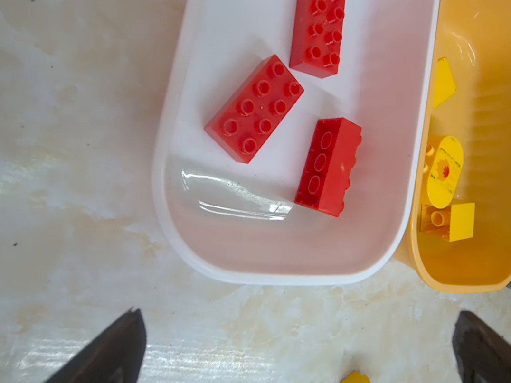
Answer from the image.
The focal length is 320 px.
Seen from the camera, is the motion left or right when the hand shifts sideways from where the long red studded plastic brick near (x=243, y=125) is to where the red lego near (x=335, y=141) is?
=> right
Which way, leftward or rightward in the camera's view, must the long red studded plastic brick near (x=243, y=125) be slid to knock into the red lego near (x=335, y=141)?
=> rightward
